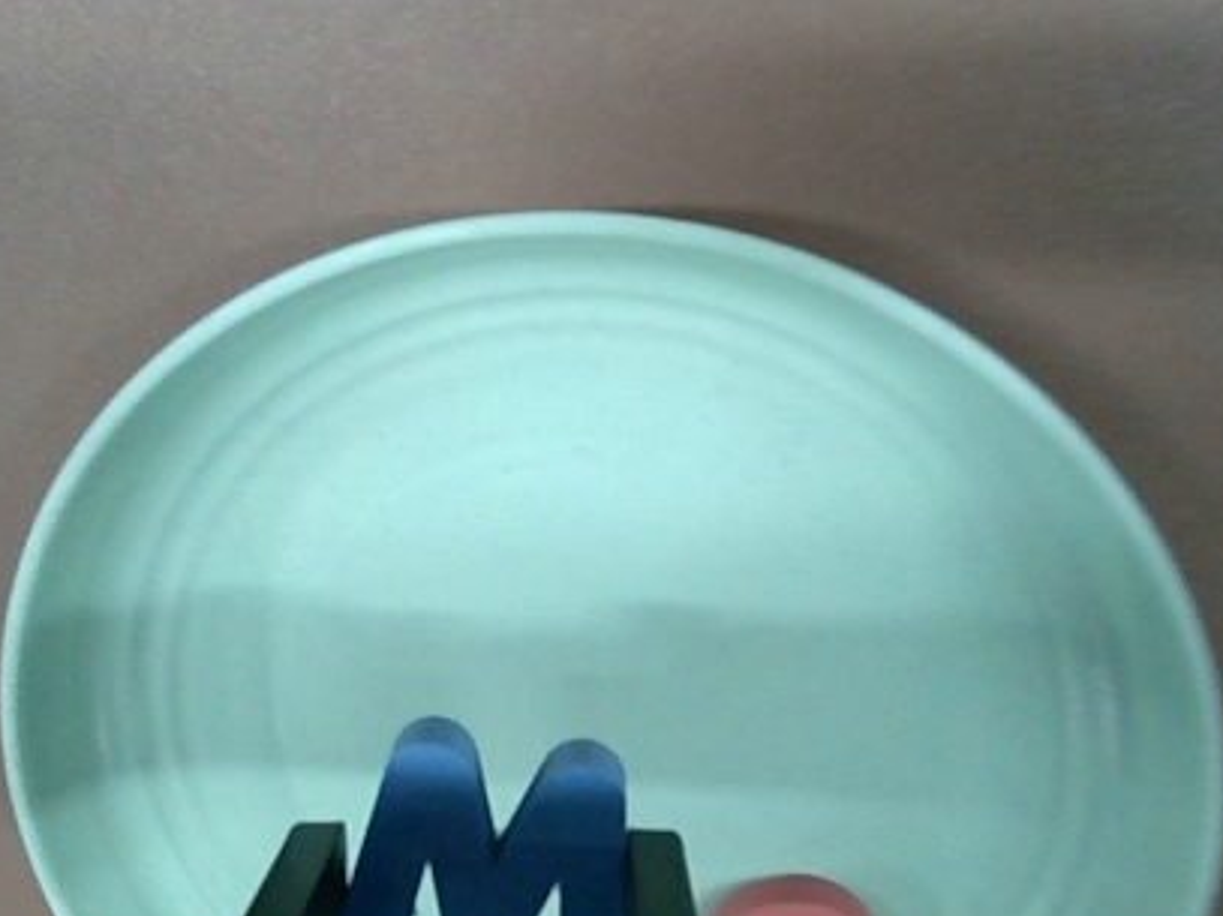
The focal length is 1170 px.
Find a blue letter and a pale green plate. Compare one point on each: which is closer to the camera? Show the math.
Blue letter: at (488, 848), depth ≈ 14.7 cm
Pale green plate: at (611, 352), depth ≈ 18.5 cm
Compare the depths: 14.7 < 18.5
Closer: blue letter
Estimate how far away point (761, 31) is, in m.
0.171
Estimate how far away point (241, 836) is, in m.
0.226
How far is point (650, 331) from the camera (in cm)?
18.1
